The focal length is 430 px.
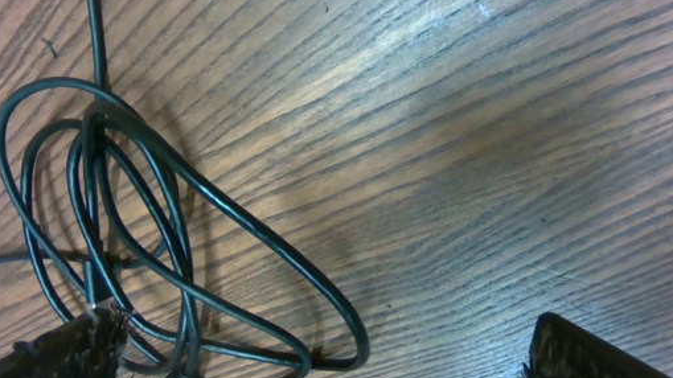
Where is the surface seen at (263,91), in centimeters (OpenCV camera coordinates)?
(-2.9, -3.9, 16.9)

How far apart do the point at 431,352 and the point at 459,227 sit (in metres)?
0.054

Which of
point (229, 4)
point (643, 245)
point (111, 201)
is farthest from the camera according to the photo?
point (111, 201)

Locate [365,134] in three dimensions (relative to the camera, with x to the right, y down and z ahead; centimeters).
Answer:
(1.1, -2.1, 16.2)

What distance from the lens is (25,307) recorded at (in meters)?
0.236

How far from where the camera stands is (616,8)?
13.1 cm

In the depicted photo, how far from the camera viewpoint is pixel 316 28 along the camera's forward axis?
0.518ft

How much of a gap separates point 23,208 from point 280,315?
0.137 metres

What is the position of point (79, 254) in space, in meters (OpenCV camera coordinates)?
(-0.130, 0.033, 0.216)

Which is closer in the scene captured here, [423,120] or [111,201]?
[423,120]

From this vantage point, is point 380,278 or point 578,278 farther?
point 380,278

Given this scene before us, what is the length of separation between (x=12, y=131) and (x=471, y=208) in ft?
0.723

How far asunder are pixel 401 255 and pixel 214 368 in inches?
4.33

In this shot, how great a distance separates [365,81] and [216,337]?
13.7cm

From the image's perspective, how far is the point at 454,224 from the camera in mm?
161

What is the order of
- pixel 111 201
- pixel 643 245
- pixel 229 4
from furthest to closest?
1. pixel 111 201
2. pixel 229 4
3. pixel 643 245

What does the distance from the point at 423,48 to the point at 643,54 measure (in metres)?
0.068

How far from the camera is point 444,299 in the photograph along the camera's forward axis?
16.8cm

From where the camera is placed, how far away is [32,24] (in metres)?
0.193

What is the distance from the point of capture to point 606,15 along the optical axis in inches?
5.22

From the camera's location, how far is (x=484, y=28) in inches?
5.62

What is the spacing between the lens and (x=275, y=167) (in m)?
0.175

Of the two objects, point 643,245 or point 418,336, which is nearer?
point 643,245
